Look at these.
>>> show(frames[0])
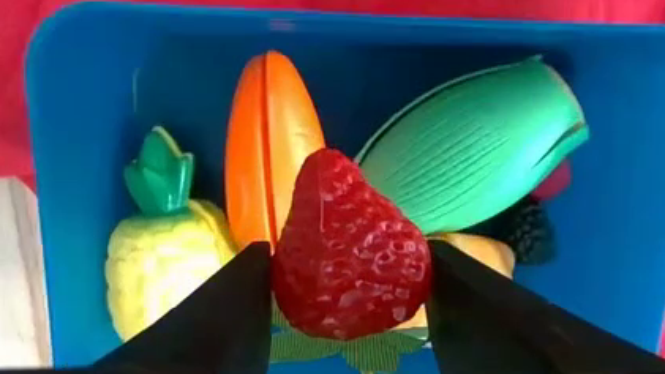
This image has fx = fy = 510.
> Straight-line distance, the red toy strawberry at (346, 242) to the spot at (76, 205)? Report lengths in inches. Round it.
4 inches
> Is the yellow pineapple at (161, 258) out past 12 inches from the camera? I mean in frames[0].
no
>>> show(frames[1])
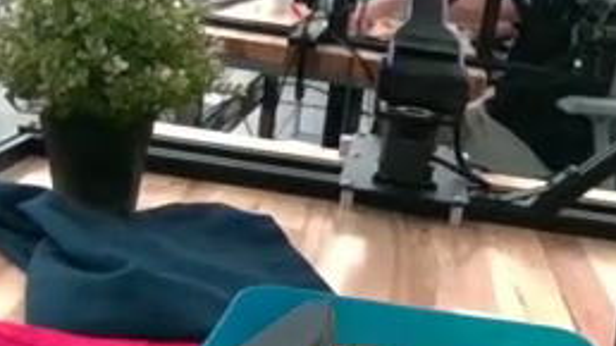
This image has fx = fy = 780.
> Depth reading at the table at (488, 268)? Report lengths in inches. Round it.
26 inches
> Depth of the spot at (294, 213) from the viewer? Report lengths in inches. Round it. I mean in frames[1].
29 inches
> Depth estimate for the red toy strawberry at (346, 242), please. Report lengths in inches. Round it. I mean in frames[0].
4 inches
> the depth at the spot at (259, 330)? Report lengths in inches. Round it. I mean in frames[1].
16 inches
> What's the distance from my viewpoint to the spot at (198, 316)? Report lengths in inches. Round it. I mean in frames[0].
3 inches
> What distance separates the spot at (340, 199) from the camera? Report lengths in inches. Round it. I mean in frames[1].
30 inches
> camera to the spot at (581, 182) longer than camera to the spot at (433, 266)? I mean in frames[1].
yes
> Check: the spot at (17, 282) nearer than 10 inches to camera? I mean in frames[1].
no
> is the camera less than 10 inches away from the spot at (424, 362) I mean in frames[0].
yes
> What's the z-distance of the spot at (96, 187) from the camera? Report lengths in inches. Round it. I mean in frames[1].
26 inches
